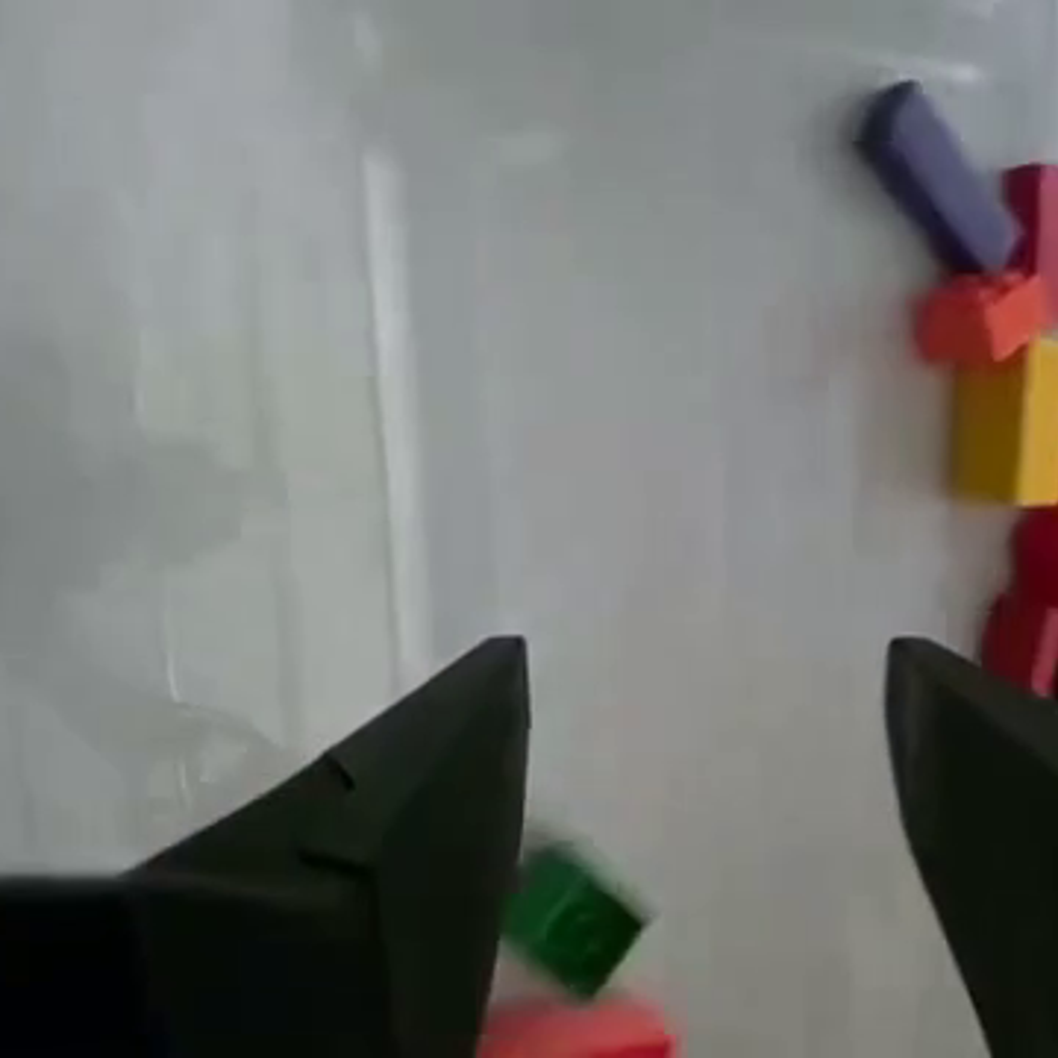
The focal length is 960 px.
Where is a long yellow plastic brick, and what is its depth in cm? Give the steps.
Location: (1012, 412)
Endpoints: (1013, 360), (1013, 504)
Size in the image = 504 − 360 = 144 px
Real size ≈ 5.2 cm
Distance from the camera = focal length × real size / size in the image = 960 × 5.2 / 144 = 34.7 cm
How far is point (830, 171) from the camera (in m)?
0.317
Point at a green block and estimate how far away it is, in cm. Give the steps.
Location: (574, 927)
Endpoints: (535, 962), (598, 880)
Size in the image = √((598 − 535)² + (962 − 880)²) = 103 px
Real size ≈ 2.7 cm
Distance from the camera = focal length × real size / size in the image = 960 × 2.7 / 103 = 25.2 cm
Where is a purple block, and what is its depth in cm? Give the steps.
Location: (947, 201)
Endpoints: (903, 211), (965, 162)
Size in the image = √((965 − 903)² + (211 − 162)²) = 79 px
Real size ≈ 2.7 cm
Distance from the camera = focal length × real size / size in the image = 960 × 2.7 / 79 = 32.8 cm
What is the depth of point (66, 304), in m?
0.201
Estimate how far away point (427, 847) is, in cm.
6.8
